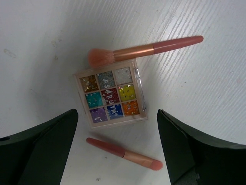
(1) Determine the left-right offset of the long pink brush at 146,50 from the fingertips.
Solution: 2.9 centimeters right
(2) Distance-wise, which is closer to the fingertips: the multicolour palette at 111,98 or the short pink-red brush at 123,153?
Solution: the multicolour palette
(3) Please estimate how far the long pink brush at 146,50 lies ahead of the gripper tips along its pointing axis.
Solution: 4.8 centimeters
